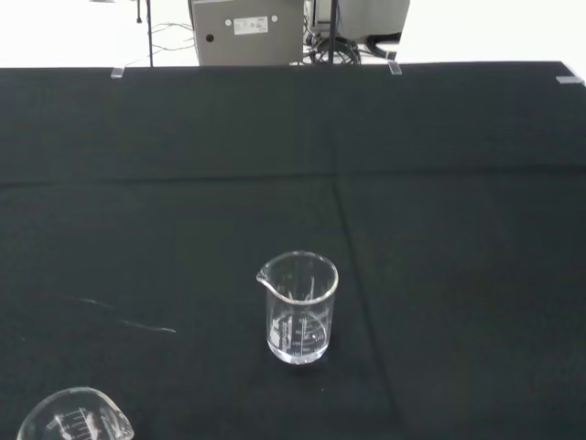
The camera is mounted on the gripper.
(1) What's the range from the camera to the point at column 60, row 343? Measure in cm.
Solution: ~56.7 centimeters
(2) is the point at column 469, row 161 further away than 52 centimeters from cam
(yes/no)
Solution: yes
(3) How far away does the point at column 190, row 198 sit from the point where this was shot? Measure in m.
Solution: ~0.742 meters
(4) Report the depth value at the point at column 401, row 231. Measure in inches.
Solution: ~27.9 inches
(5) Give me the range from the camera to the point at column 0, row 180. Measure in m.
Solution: ~0.756 meters
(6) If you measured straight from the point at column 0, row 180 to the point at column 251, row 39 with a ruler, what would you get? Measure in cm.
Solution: ~174.2 centimeters
